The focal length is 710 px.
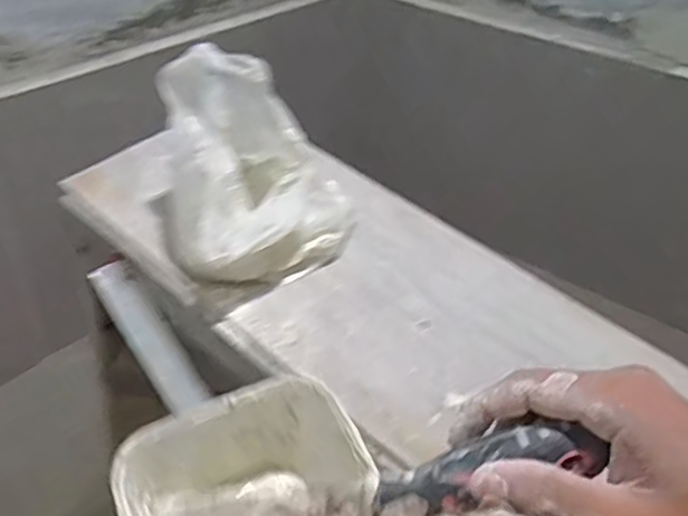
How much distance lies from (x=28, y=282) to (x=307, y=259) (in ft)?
2.41

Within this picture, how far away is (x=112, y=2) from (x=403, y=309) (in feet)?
2.47

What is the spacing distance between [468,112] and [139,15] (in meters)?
0.70

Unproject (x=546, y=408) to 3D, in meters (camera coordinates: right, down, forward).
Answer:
(0.086, 0.064, 0.301)

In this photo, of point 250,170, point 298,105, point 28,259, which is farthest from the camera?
point 298,105

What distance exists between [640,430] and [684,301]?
3.622 ft

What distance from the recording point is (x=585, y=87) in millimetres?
1223

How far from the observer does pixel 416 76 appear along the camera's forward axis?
152.0 cm

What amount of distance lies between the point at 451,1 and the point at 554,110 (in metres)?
0.28

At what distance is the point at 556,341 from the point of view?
53.0 centimetres

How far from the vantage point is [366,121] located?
1.67m

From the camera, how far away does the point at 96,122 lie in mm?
1152

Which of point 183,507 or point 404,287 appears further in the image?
point 404,287

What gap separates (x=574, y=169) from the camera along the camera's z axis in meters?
1.33

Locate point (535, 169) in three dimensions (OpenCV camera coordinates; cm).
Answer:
(38.5, -17.8, 142.6)

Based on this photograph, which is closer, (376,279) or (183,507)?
(183,507)

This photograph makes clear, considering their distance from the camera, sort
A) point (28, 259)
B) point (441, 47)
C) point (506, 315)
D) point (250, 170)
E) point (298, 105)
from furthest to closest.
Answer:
point (298, 105), point (441, 47), point (28, 259), point (250, 170), point (506, 315)

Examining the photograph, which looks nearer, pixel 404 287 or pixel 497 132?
pixel 404 287

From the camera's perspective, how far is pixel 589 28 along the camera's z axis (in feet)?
3.90

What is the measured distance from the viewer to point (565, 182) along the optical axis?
4.485 ft

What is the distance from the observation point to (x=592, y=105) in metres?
1.24

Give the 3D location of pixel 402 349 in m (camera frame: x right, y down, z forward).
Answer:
(0.042, 0.065, 0.508)

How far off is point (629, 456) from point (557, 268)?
1.23 m
